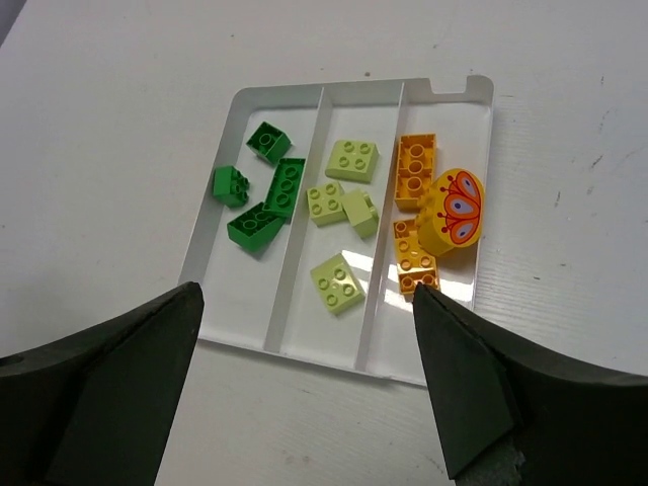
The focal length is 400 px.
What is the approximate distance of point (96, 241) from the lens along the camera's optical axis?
47.8 cm

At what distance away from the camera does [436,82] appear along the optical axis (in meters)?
0.393

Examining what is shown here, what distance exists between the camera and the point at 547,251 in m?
0.313

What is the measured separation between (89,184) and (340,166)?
35.2 centimetres

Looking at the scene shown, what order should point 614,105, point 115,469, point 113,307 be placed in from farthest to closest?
point 113,307
point 614,105
point 115,469

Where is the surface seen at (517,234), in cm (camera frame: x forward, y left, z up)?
(32.4, -15.9, 1.2)

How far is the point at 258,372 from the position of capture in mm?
362

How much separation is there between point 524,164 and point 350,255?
0.170 meters

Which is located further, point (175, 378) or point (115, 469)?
point (175, 378)

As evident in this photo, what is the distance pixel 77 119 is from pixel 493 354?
65.5 centimetres

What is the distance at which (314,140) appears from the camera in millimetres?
390

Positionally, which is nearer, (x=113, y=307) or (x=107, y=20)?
(x=113, y=307)

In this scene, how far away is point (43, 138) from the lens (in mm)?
579

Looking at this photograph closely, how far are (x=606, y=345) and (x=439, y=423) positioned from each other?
0.234 meters

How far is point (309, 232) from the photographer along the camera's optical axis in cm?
38.6

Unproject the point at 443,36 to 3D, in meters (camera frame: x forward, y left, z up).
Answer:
(0.407, -0.124, 0.219)

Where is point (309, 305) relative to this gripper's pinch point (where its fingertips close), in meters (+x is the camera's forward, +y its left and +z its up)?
(0.213, 0.007, -0.035)

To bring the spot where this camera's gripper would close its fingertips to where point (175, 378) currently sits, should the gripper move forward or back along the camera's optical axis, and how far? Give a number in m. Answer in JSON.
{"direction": "back", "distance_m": 0.026}

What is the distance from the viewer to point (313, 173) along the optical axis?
0.392 metres

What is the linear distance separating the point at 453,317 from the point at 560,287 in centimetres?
24.2

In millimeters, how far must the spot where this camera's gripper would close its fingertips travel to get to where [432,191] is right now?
188

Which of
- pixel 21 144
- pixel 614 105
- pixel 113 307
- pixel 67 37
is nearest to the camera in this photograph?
pixel 614 105

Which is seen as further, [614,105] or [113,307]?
[113,307]

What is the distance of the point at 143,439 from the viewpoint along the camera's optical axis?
0.334 ft

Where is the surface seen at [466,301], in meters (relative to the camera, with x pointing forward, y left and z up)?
(0.320, -0.115, -0.042)

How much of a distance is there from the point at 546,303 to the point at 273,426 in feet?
0.803

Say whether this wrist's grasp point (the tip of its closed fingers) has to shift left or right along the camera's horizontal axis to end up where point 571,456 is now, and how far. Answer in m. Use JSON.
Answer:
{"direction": "right", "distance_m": 0.044}
